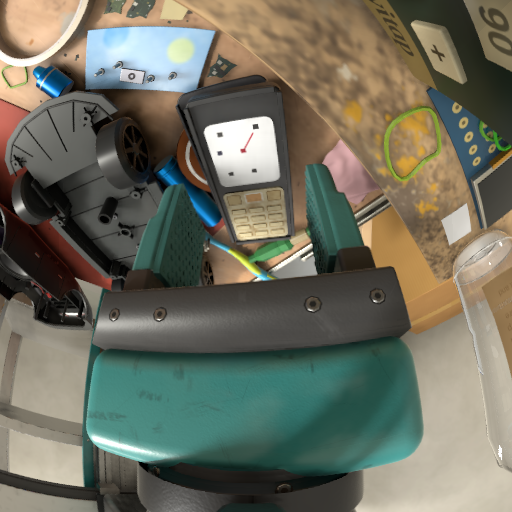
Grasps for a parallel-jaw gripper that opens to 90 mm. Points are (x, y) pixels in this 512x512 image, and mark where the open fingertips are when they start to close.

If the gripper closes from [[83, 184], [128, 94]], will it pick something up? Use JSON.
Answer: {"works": false, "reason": "slips"}

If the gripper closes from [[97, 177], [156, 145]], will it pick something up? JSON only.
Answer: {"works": true}

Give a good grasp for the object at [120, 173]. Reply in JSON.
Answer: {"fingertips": [[97, 169], [151, 146]]}

